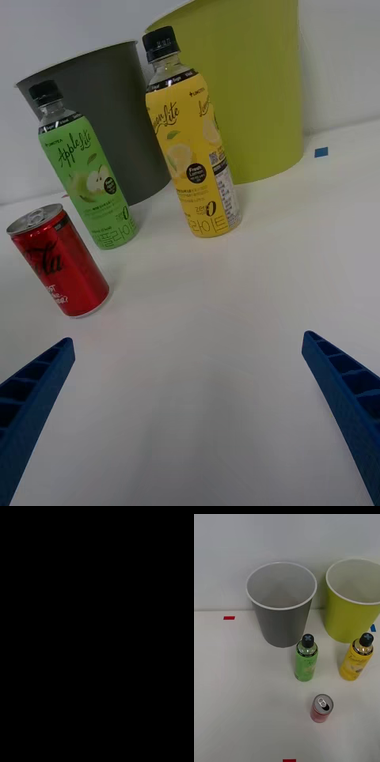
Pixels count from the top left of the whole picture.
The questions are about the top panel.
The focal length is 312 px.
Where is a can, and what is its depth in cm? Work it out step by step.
Position in the image: (59, 262)
Endpoints: (30, 213), (93, 311)
Size in pixels = √((93 − 30)² + (311 − 213)²) = 117 px
True size ≈ 11.1 cm
Distance = focal length × true size / size in pixels = 312 × 11.1 / 117 = 29.6 cm
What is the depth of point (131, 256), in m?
0.388
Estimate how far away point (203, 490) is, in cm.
15.6
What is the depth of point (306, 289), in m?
0.248
